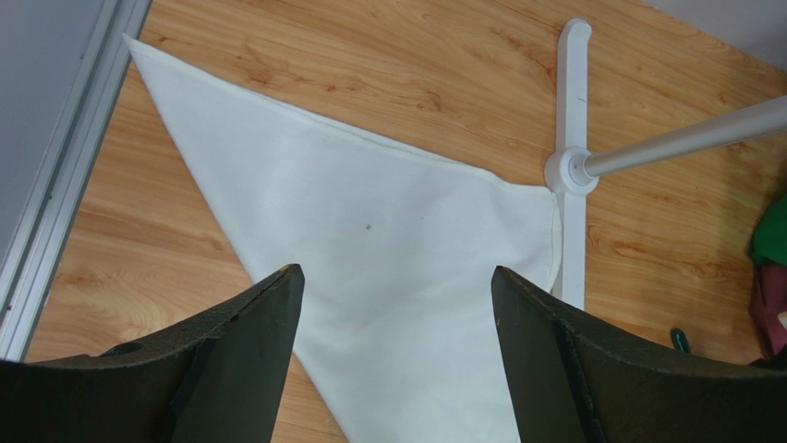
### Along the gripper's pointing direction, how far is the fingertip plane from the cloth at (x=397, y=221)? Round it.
0.18 m

